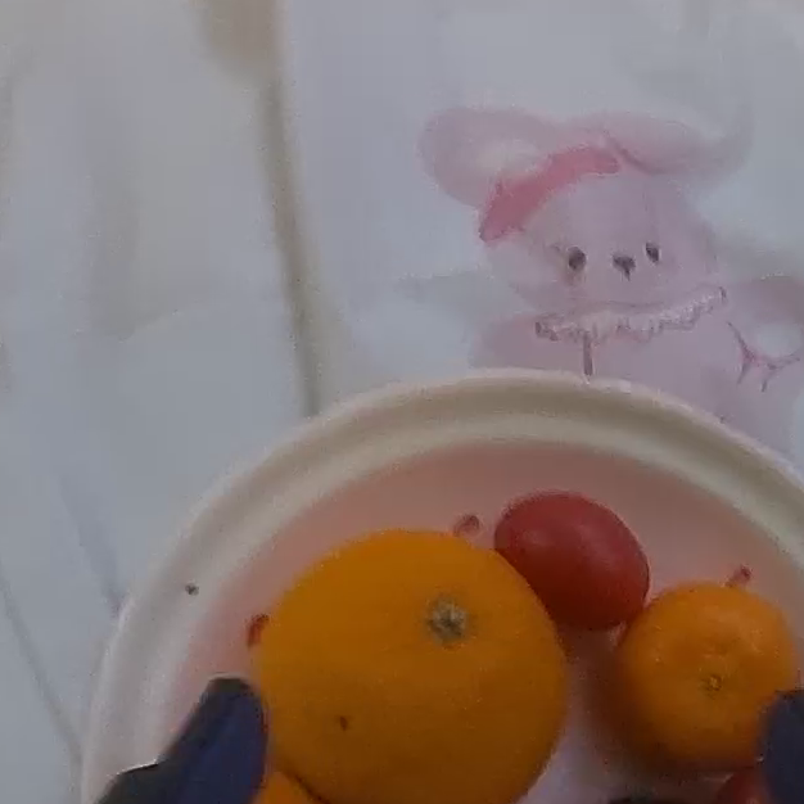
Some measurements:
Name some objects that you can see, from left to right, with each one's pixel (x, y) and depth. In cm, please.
1. red tomato: [585, 565]; 17.6 cm
2. large orange fruit: [698, 673]; 16.4 cm

